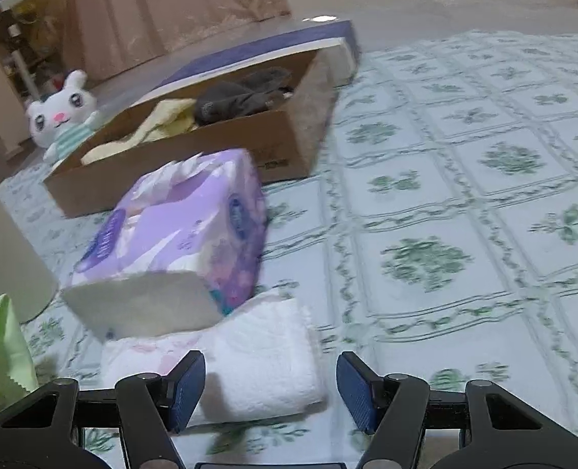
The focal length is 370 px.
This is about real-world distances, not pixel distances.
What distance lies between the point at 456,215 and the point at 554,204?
7.4cm

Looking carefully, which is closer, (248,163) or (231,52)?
(248,163)

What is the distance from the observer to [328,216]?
271 millimetres

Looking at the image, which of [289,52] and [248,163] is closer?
[248,163]

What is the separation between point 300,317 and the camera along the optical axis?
175mm

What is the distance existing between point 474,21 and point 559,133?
565mm

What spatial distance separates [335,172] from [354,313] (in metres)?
0.149

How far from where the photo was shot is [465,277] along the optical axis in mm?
193

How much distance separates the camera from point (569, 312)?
15.3 cm

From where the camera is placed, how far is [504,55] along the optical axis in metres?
0.440

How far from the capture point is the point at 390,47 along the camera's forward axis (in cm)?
60.1

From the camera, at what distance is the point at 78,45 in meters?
1.829

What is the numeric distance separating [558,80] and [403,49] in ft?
0.939

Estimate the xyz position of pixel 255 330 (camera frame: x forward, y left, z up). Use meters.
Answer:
(0.170, 0.015, -0.044)

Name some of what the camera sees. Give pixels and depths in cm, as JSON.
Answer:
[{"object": "tissue pack", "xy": [180, 242], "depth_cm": 18.8}, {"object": "folded white towel", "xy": [265, 364], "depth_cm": 15.6}]

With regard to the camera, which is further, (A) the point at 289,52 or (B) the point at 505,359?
(A) the point at 289,52

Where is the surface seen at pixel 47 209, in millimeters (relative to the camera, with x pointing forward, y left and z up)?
(503, 371, 46)

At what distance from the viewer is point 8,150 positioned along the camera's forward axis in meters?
1.478
